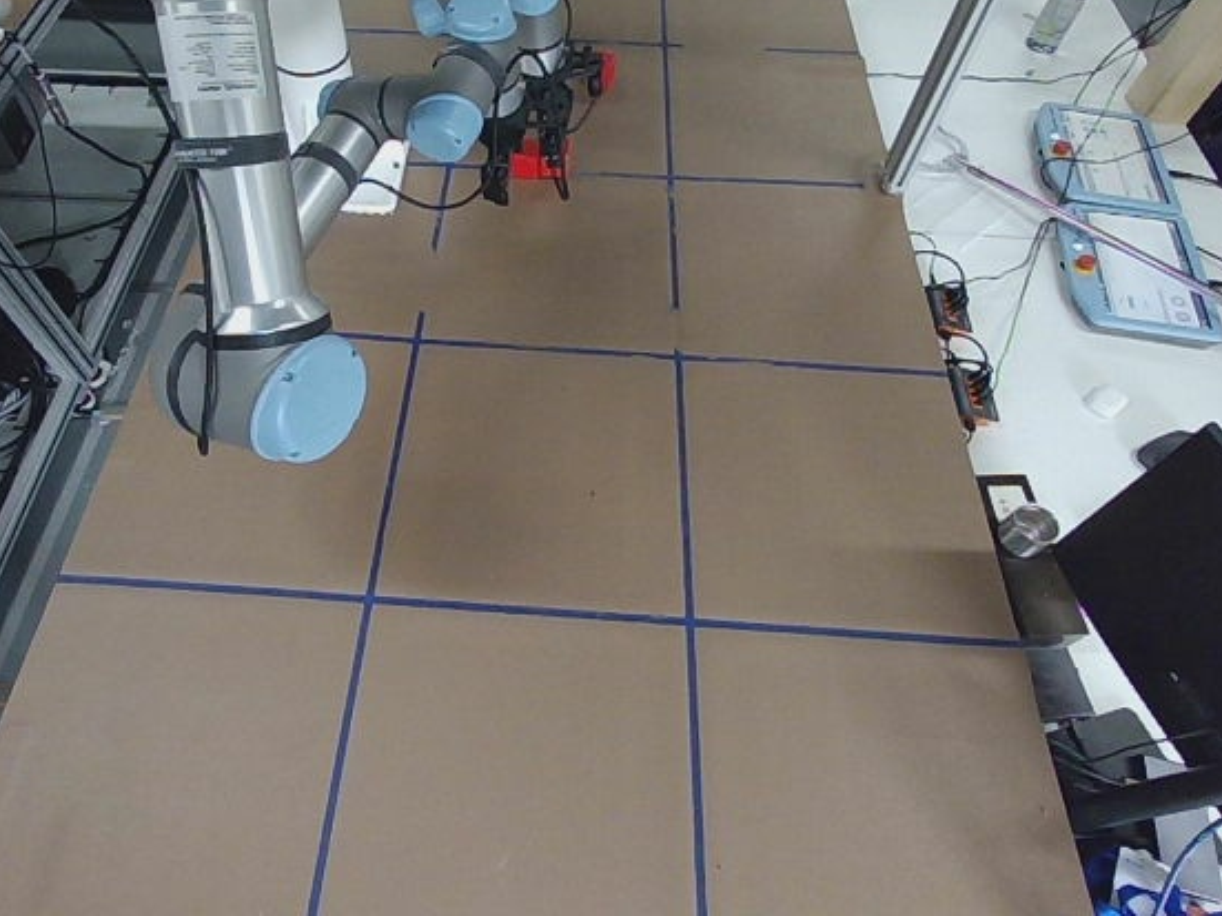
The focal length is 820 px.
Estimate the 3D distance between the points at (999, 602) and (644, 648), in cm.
45.3
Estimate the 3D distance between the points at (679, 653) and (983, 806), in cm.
35.3
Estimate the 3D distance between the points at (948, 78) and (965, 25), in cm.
8.4
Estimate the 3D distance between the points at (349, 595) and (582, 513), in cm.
31.7
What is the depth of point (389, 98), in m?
0.933
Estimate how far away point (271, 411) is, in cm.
68.3
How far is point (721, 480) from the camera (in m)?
1.120
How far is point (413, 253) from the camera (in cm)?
135.5
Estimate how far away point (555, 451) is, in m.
1.141
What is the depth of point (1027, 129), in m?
1.696
